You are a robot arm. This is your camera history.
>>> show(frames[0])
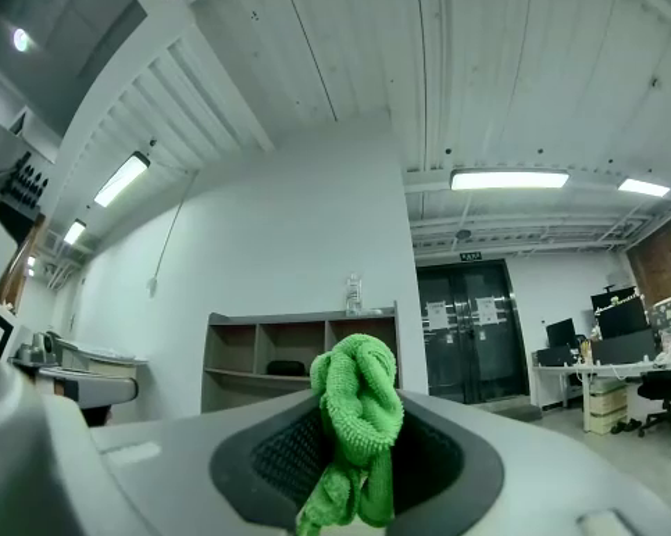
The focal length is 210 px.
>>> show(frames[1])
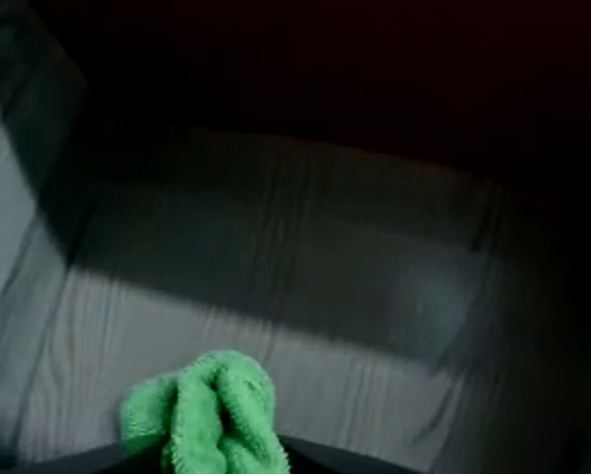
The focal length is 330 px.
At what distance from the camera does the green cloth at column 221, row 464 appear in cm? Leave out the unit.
6
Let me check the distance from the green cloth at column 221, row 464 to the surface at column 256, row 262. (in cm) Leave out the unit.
8
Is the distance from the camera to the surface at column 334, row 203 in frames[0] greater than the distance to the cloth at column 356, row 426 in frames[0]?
Yes.
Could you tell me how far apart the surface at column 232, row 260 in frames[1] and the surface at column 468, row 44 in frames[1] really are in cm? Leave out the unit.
11
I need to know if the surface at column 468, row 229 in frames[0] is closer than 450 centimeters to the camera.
Yes.
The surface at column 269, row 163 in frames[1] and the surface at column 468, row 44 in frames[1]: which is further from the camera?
surface at column 269, row 163 in frames[1]
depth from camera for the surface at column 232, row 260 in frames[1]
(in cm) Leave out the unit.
13
